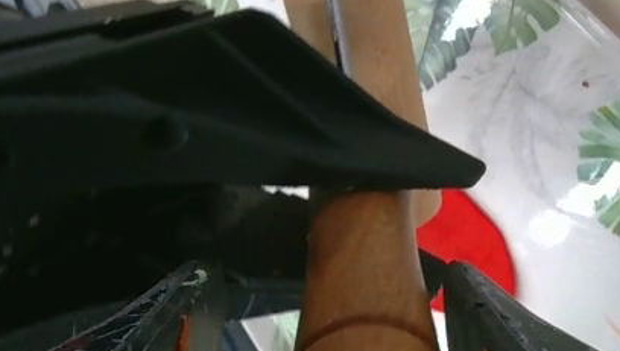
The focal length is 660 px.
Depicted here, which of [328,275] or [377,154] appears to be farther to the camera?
[377,154]

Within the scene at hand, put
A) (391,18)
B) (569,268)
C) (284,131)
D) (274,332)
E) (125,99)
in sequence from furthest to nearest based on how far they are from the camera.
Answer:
(274,332)
(569,268)
(391,18)
(284,131)
(125,99)

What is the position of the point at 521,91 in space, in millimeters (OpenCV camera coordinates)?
(101, -40, 307)

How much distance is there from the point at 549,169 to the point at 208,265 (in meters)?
0.21

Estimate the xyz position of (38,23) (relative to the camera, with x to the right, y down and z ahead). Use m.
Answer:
(-0.062, -0.035, 0.155)

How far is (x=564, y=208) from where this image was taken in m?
0.30

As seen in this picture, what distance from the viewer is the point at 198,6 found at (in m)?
0.19

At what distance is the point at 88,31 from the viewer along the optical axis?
159mm

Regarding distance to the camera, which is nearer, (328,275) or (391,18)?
(328,275)

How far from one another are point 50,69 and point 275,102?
0.172 ft

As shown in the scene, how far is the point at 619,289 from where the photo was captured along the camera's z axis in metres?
0.29

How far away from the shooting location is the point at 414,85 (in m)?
0.19

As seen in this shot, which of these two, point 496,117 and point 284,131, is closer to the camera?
point 284,131

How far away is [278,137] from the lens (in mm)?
150

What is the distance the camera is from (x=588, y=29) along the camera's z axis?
281 mm

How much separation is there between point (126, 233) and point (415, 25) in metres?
0.22

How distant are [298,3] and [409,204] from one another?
0.223 feet

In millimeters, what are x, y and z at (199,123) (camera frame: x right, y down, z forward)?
(-23, -11, 141)

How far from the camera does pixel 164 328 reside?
10.2 cm

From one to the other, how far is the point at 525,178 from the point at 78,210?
0.22m

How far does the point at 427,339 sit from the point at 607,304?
204mm

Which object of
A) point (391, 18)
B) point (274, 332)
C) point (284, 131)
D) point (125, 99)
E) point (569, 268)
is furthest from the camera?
point (274, 332)

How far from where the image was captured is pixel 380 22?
18.7cm
